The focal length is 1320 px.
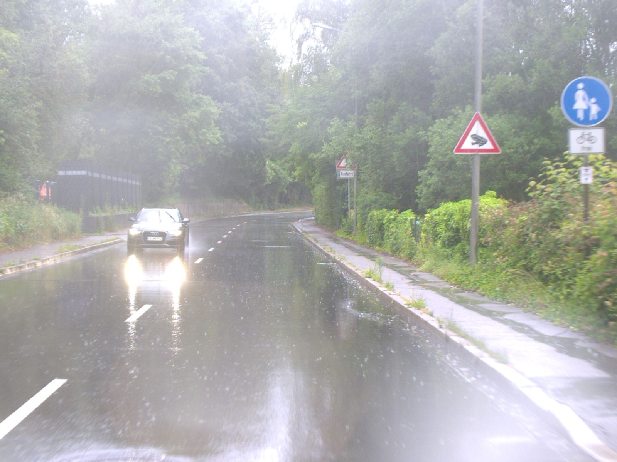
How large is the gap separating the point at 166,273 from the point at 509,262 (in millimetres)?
22786

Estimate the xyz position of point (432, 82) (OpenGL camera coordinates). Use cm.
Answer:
(438, 521, -4670)

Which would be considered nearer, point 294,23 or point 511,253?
point 511,253

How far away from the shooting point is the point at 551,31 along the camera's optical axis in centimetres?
3924

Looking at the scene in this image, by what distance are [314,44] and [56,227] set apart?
28143mm

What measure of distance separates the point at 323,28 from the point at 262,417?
5769cm

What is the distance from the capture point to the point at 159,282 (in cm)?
4343

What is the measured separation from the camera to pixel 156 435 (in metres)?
8.95

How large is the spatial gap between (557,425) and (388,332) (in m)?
41.2

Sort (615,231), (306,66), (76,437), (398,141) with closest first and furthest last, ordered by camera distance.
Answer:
1. (76,437)
2. (615,231)
3. (398,141)
4. (306,66)

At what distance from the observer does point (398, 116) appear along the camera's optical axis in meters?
47.2

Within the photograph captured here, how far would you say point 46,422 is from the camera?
9.51 meters

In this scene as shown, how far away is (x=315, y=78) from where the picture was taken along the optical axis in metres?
71.5

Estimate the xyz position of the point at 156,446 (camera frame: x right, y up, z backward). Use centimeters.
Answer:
(-97, -138, -848)

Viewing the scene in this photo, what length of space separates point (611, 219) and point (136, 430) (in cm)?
823

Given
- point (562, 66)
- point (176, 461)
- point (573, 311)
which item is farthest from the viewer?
point (562, 66)

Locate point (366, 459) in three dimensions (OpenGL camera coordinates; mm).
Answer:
(360, -1398, -8138)

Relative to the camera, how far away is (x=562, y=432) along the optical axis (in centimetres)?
913

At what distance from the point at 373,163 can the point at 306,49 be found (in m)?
21.0

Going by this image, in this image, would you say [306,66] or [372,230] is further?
[306,66]

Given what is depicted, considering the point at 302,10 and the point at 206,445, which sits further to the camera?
the point at 302,10

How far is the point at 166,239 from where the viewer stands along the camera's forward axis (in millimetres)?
43242

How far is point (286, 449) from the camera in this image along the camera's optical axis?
846cm
